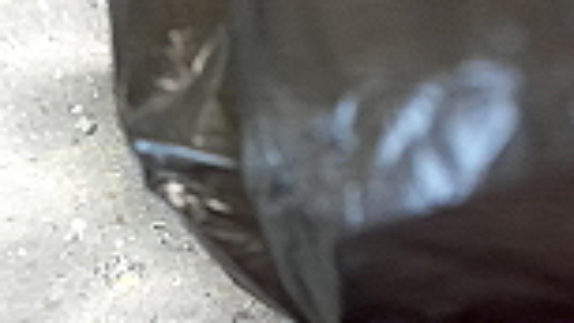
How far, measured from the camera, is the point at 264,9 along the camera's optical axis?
0.375ft

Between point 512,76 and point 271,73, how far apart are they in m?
0.073

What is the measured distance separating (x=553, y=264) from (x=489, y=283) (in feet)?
0.071

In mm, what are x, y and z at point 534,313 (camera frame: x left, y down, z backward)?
(-79, 49, -111)

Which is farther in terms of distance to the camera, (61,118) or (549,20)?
(61,118)

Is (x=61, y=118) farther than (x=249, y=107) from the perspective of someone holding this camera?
Yes

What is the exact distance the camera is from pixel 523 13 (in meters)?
0.103

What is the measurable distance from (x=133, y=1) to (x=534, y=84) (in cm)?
13.3

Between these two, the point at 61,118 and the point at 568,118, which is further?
the point at 61,118

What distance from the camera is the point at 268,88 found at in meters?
0.108

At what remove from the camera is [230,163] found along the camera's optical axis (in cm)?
11.3

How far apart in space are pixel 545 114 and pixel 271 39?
85 mm

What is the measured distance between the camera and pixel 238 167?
0.112 m

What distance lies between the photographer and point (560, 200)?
0.101m

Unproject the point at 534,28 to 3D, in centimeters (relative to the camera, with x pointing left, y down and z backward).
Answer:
(-7.6, -4.1, -10.6)

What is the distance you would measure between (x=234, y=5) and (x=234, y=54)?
18mm

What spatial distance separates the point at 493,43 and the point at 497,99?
0.067 ft

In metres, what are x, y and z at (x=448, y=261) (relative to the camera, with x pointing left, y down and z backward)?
(-0.051, 0.032, -0.109)

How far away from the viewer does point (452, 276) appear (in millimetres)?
111

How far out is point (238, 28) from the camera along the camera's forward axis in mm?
114

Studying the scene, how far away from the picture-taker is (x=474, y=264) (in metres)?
0.109
